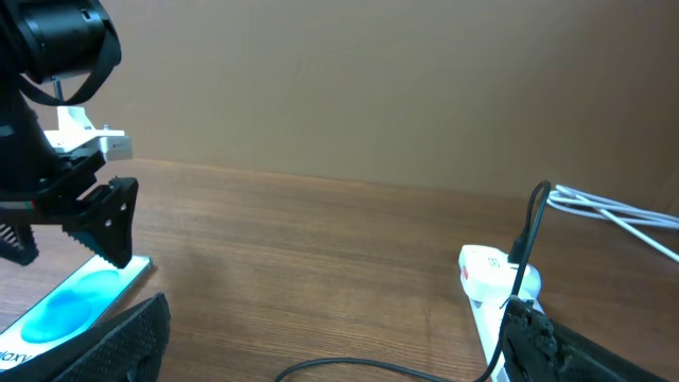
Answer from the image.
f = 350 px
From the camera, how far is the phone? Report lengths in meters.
0.320
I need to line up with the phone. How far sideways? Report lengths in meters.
left: 0.244
